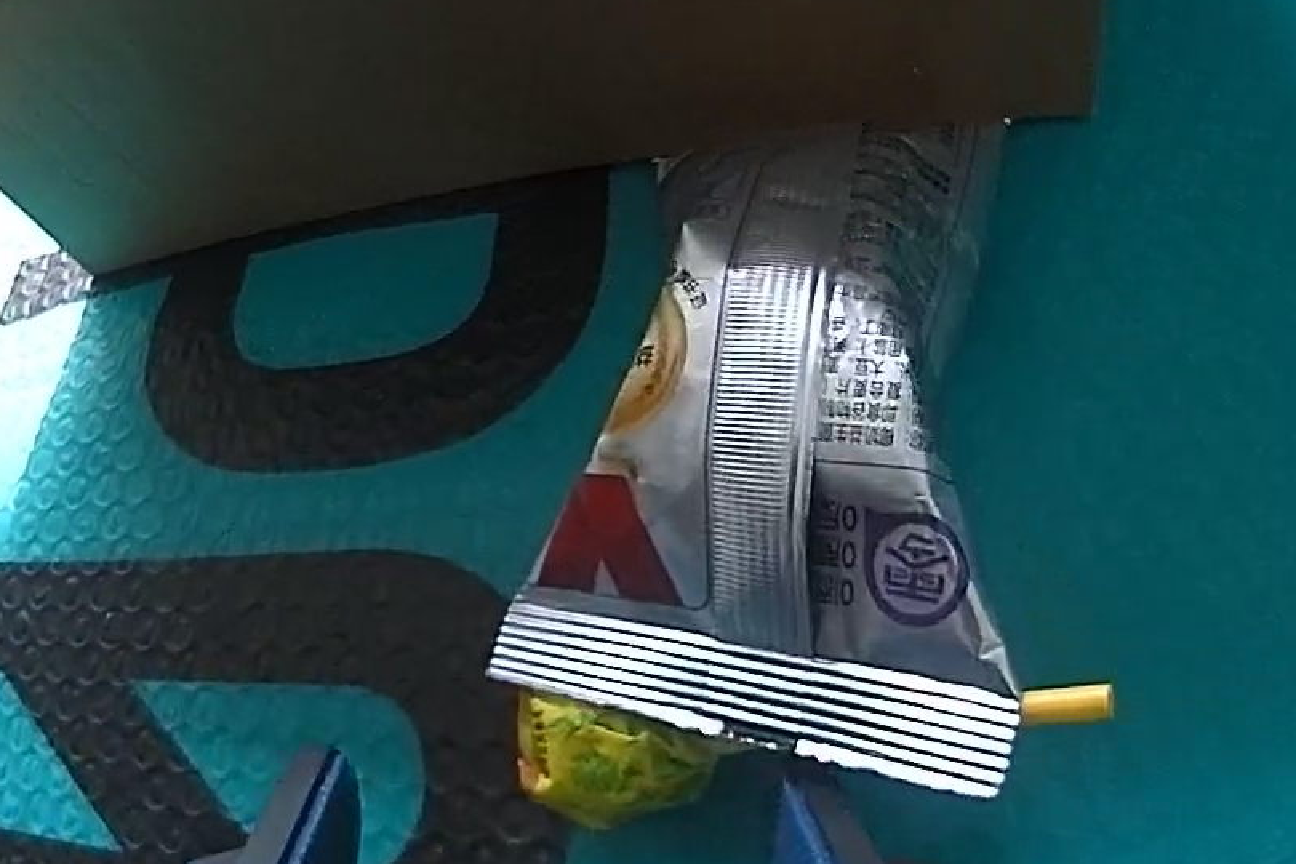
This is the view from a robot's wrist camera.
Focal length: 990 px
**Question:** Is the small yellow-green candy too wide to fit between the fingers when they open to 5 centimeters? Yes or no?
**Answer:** No

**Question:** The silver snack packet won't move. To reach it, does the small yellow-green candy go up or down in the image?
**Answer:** up

